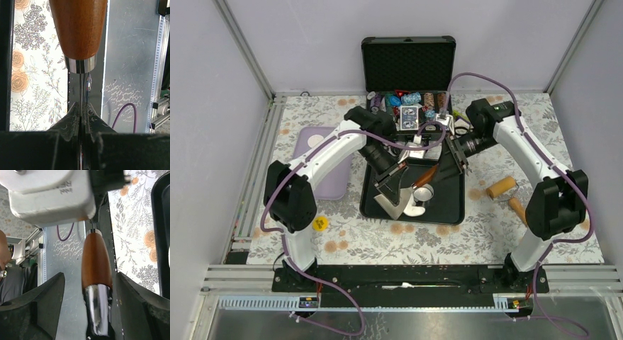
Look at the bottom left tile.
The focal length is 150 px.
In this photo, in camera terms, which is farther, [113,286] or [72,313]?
[72,313]

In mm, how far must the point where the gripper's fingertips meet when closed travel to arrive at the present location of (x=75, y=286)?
432

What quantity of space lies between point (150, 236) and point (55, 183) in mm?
335

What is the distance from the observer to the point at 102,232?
0.495 meters

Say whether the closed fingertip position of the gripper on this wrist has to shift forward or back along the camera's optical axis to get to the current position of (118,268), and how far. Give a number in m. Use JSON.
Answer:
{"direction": "forward", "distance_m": 0.275}

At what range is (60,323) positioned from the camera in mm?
628

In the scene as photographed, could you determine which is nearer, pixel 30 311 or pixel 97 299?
pixel 30 311

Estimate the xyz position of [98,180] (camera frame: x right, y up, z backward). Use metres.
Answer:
(0.006, 0.033, -0.068)

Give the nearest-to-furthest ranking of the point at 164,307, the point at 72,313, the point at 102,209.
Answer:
the point at 164,307, the point at 102,209, the point at 72,313

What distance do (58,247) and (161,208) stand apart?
0.490m

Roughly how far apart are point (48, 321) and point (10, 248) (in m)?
1.057

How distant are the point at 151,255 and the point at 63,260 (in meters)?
0.405

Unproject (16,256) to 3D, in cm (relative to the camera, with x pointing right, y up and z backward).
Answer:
(-46.4, -1.3, -104.6)

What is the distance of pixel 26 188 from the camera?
69 millimetres

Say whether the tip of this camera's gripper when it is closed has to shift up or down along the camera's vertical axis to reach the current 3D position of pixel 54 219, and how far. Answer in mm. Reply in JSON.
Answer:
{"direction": "up", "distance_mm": 39}

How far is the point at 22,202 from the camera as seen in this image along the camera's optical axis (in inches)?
2.85

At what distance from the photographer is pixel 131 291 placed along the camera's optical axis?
93 millimetres

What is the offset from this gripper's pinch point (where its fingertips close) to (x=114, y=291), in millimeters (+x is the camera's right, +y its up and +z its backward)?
(78, -82, -277)

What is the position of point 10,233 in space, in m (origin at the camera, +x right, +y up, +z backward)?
(-0.996, 0.286, -2.079)

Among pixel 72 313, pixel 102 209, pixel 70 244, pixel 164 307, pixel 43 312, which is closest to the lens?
pixel 164 307

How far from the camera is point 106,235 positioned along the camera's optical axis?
47.5cm

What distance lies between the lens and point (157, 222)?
1.079ft

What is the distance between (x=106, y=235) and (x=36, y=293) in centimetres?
40.5

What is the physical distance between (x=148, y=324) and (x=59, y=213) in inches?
2.55

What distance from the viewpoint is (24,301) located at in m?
0.080

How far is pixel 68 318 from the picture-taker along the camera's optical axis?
585mm

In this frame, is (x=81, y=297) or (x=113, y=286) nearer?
(x=113, y=286)
